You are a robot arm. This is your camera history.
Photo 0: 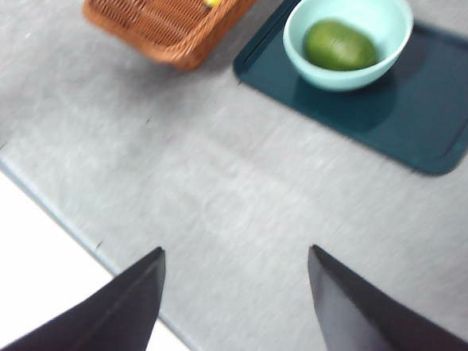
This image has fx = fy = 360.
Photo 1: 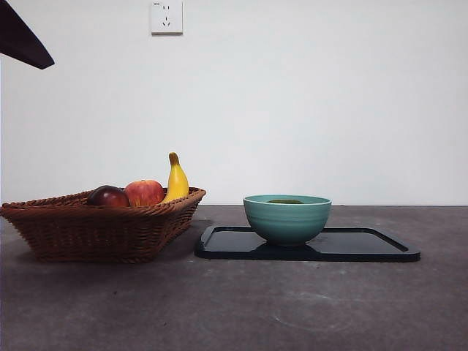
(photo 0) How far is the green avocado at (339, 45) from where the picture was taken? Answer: 14.0 inches.
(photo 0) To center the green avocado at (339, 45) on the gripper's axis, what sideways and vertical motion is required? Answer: Right by 4.0 inches, then up by 2.4 inches.
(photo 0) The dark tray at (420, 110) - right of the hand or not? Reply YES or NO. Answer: YES.
